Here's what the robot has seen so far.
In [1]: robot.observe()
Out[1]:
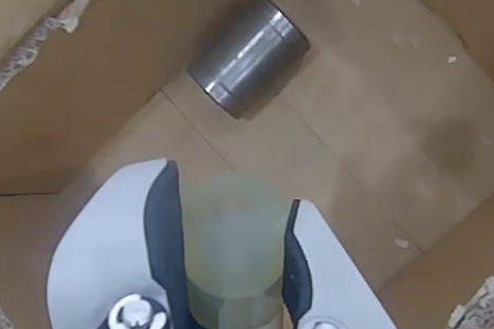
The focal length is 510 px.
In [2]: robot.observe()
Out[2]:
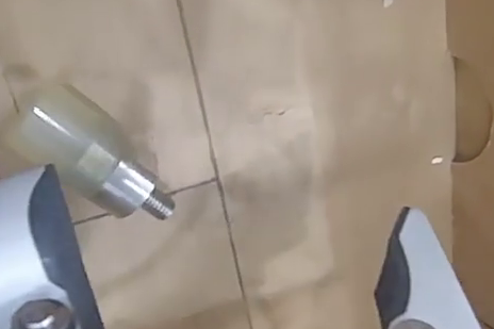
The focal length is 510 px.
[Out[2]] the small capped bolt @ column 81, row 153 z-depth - 0.17 meters
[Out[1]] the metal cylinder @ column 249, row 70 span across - 0.07 meters
